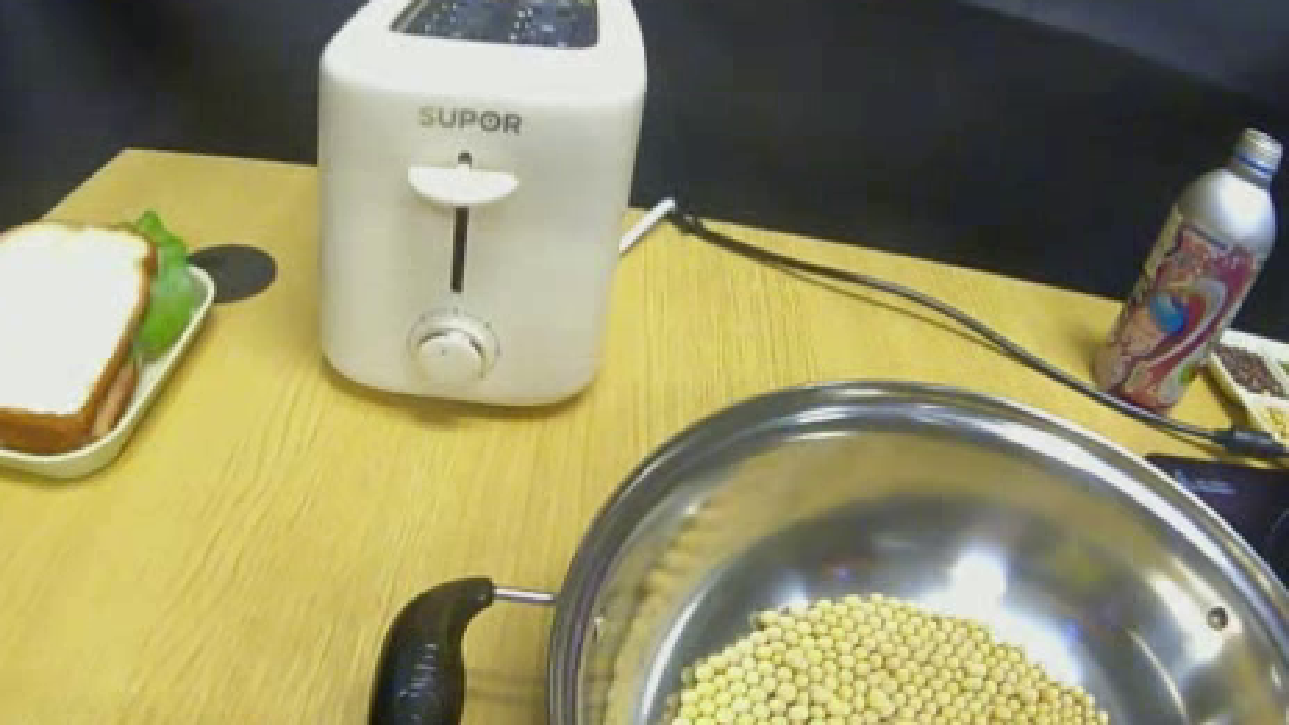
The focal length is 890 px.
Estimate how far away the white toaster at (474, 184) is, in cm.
31.2
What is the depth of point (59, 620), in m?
0.25
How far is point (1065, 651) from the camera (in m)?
0.28
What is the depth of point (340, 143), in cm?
28.7
